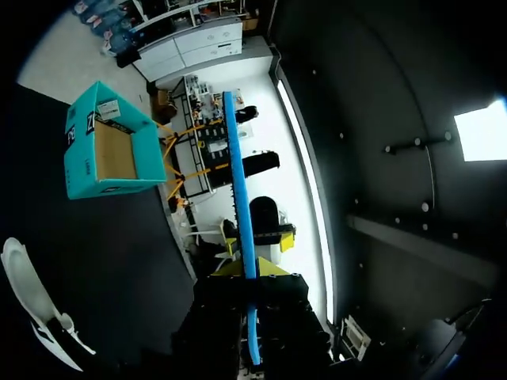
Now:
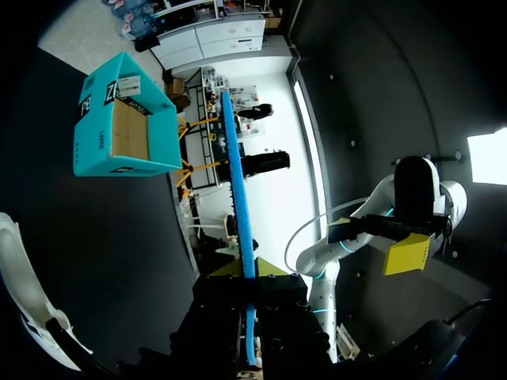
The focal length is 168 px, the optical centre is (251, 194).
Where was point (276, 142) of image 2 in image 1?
[265, 142]
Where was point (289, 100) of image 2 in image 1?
[274, 99]
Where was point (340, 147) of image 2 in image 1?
[329, 141]
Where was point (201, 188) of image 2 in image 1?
[195, 195]
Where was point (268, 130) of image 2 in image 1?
[255, 131]
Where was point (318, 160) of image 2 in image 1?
[308, 156]
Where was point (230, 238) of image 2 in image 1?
[229, 242]
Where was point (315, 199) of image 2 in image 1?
[309, 195]
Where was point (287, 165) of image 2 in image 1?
[277, 165]
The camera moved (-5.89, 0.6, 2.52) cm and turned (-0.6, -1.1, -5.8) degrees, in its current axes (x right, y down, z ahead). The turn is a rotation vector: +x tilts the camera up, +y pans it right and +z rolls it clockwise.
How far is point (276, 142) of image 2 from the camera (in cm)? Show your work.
Same point in image 1: (265, 142)
Lens distortion: small
Corrected for the turn = (265, 142) rotated by (0.6, 1.1, 5.8) degrees = (274, 142)
Disparity in x = 274 - 276 = -2 px, too small to triangulate
Estimated depth ≈ 316.7 cm
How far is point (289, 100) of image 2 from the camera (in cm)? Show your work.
Same point in image 1: (274, 99)
Lens distortion: too large to triangulate
Estimated depth ≈ 313.4 cm
